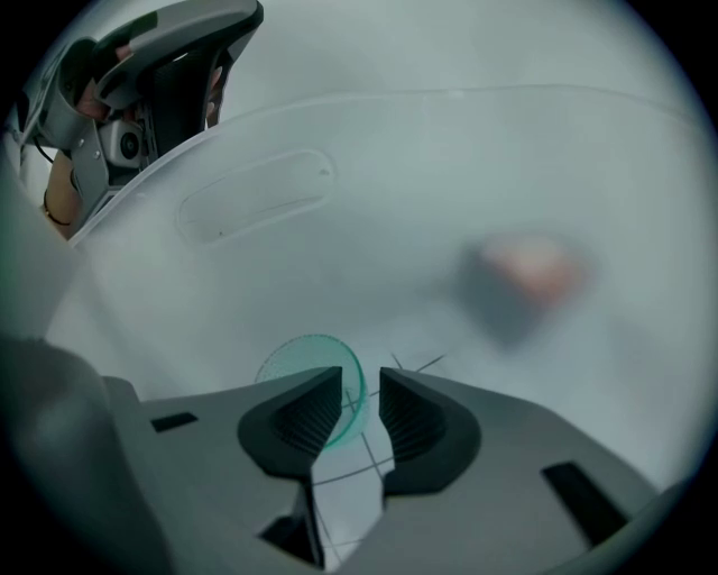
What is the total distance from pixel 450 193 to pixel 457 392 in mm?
335

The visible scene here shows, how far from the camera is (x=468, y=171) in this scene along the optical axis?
0.274m

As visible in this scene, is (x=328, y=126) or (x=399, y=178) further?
(x=399, y=178)

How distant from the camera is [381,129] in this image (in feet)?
0.736

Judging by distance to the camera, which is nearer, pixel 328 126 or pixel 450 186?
pixel 328 126

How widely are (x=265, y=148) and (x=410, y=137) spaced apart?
0.805 ft

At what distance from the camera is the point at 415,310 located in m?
0.275

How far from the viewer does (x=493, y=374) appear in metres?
0.239

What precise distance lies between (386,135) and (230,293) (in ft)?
1.249

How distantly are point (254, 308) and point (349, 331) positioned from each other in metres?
0.165

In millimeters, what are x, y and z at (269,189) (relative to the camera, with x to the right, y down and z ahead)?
(-154, -158, 246)

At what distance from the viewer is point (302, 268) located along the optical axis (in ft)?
0.861

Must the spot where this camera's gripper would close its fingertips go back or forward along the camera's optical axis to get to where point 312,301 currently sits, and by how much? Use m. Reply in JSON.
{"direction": "forward", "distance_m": 0.157}

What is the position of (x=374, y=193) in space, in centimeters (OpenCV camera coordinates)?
(2.3, -15.3, 27.2)

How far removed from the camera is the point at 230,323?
249 mm

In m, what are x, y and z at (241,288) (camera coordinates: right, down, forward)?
(-0.202, 0.010, 0.254)

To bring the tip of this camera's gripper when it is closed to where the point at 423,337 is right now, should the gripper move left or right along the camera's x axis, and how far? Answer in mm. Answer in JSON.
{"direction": "right", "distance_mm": 115}

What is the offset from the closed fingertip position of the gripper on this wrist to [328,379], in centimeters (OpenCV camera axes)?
(-1.2, 0.3, -1.7)

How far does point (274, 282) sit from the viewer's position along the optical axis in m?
0.258

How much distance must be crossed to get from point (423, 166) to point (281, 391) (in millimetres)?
368

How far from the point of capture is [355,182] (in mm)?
268

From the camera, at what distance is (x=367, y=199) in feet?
0.889

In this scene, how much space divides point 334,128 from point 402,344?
1.217 feet

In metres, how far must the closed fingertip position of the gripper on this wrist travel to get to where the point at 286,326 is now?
0.192
